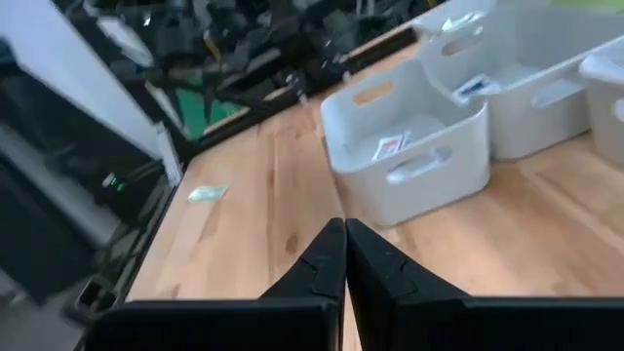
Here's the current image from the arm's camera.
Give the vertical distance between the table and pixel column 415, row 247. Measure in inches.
0.0 in
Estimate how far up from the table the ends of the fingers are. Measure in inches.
5.9 in
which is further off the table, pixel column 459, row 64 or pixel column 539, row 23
pixel column 539, row 23
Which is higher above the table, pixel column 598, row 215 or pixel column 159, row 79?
pixel column 159, row 79
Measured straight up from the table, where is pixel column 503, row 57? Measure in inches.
0.9 in
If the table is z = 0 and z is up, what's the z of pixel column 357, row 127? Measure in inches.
1.0 in
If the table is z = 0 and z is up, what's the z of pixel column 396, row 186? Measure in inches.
1.9 in
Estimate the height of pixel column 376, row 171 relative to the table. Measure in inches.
2.8 in
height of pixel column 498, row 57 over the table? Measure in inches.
1.0 in
